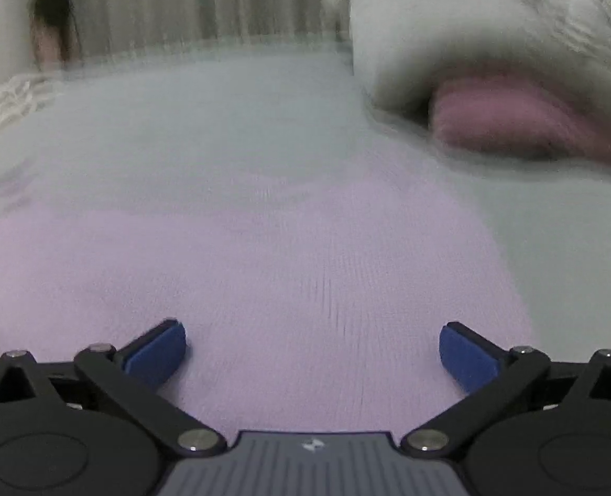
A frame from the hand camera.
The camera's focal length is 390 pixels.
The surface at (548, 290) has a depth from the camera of 8.3 in.
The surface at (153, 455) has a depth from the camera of 2.1 in.
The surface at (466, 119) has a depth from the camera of 14.0 in.
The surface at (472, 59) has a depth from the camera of 13.3 in.
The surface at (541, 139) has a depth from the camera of 13.0 in.
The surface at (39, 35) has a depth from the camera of 70.3 in.
